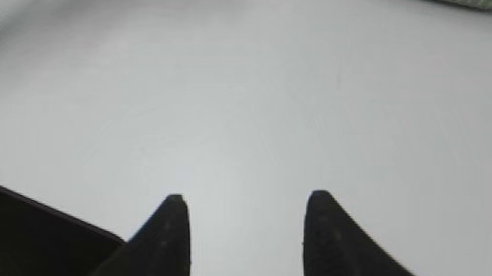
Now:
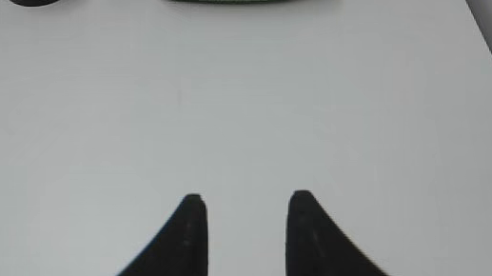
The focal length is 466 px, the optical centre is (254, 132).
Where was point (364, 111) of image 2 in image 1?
out of view
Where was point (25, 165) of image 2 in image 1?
[181, 99]
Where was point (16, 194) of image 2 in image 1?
[166, 123]
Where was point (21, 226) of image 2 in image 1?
[163, 153]
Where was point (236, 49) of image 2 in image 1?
[413, 48]
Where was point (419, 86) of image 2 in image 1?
out of view
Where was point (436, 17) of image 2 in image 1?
out of view
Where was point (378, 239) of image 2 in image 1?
out of view
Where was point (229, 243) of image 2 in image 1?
hidden
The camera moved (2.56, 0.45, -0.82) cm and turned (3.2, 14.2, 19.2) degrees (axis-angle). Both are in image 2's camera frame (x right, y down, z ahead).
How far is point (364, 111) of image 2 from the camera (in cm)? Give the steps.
Match in image 1: out of view, so can't triangulate
Depth ~ 41.4 cm
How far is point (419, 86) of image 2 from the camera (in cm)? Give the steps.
Match in image 1: out of view, so can't triangulate
Depth ~ 43.3 cm
